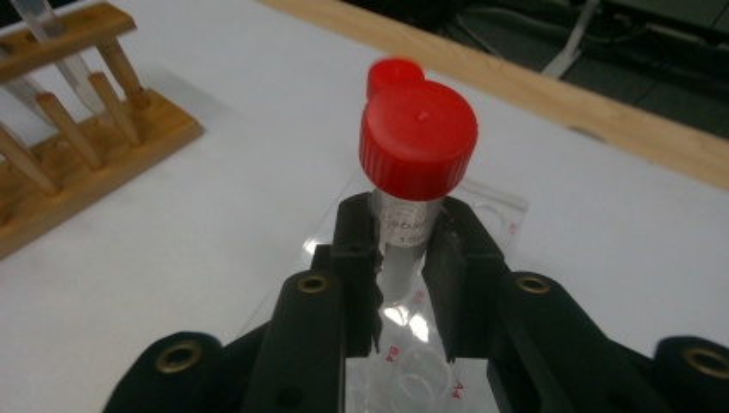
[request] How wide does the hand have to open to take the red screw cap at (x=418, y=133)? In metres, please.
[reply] Close to 0.016 m.
